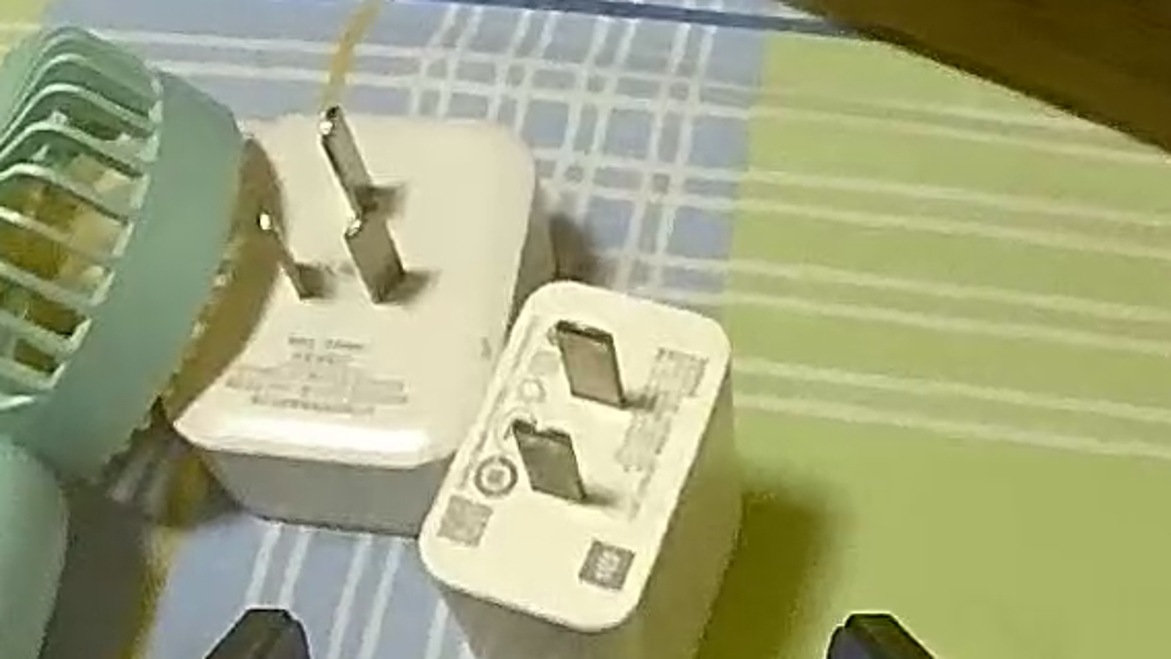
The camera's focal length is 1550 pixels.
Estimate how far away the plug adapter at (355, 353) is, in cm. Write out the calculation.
Actual span ≈ 6.2 cm
Edge pixels: (309, 524), (419, 119)
Span in pixels = √((419 - 309)² + (524 - 119)²) = 420 px
Depth = focal length · actual span / span in pixels = 1550 · 6.2 / 420 = 22.9 cm
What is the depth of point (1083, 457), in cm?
21.9
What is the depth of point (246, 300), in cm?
21.7
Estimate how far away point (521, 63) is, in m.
0.271
